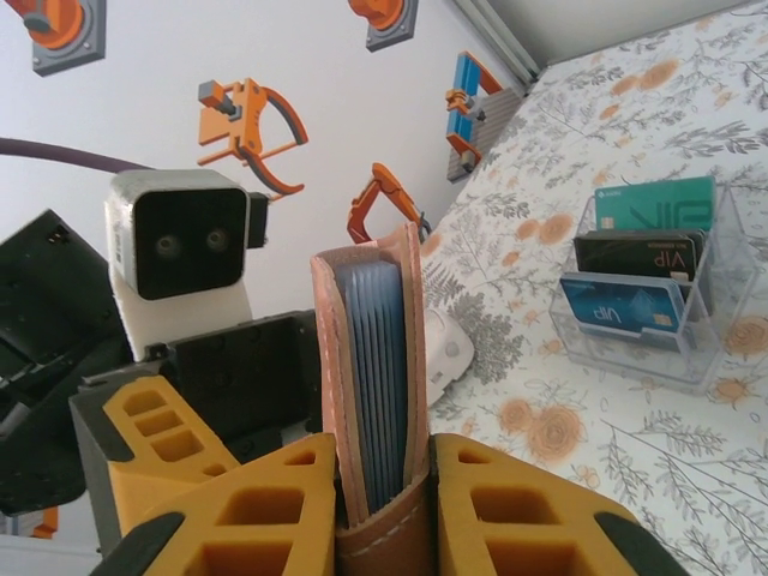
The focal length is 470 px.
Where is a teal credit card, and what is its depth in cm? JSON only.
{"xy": [667, 204], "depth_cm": 31.6}
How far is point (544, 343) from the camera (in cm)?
41.5
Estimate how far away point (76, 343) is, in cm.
21.6
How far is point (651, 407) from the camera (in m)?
0.313
